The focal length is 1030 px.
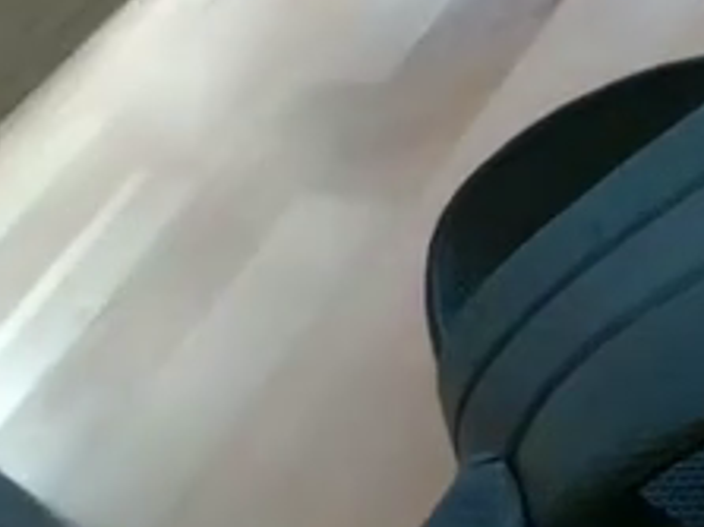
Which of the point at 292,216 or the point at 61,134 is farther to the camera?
the point at 61,134

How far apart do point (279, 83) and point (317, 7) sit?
0.045 metres

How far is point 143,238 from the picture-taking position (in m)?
0.349

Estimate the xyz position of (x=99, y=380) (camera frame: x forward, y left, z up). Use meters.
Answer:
(0.306, 0.074, -0.035)

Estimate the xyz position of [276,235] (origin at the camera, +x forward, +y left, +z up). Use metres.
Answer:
(0.314, 0.023, 0.008)

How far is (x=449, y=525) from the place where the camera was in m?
0.087

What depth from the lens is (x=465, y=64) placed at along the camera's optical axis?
326 millimetres

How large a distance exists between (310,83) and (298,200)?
0.205 feet

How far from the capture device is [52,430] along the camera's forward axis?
299 millimetres

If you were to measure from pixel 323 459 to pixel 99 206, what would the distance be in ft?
0.572

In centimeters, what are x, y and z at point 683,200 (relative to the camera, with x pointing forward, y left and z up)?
(10.8, -3.5, 0.7)

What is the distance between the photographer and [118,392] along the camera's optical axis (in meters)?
0.297

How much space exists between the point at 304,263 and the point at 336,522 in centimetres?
9.3

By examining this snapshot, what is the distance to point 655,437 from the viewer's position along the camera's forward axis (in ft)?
0.284

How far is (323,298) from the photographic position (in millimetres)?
281

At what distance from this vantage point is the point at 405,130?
0.318 metres

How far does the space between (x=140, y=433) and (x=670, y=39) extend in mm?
182

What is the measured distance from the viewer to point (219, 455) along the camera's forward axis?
0.848 feet

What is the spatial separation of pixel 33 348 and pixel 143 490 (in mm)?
93
